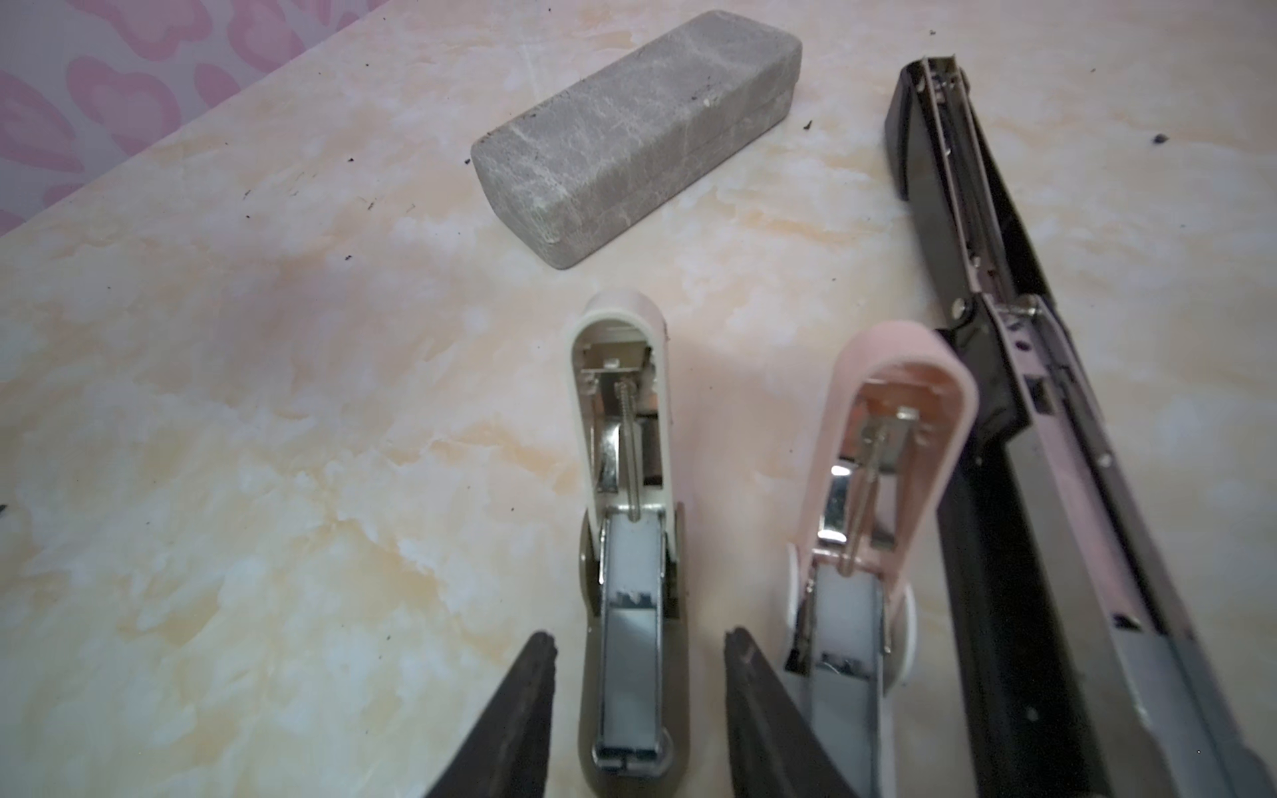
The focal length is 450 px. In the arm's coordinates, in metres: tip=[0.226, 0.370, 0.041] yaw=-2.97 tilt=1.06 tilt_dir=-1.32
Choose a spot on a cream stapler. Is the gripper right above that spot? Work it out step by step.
Cream stapler: at (626, 540)
Where the gripper would land: (640, 662)
Gap right in the image ≈ -0.003 m
Gap up in the image ≈ 0.026 m
Image right, in the arm's axes = (cos(yaw), sin(yaw)) = (cos(-2.97), sin(-2.97)) = (-0.985, -0.171)
Image up, in the arm's axes = (-sin(yaw), cos(yaw)) = (0.171, -0.985)
Move = gap right × image right + gap up × image up = -0.003 × (-0.985, -0.171) + 0.026 × (0.171, -0.985) = (0.007, -0.025) m
Goal = tip + move = (0.226, 0.370) + (0.007, -0.025) = (0.233, 0.345) m
Length of the move = √(0.007² + (-0.025)²) = 0.026 m
Lined up (within 0.02 m)? 0.026 ≥ 0.02, so no
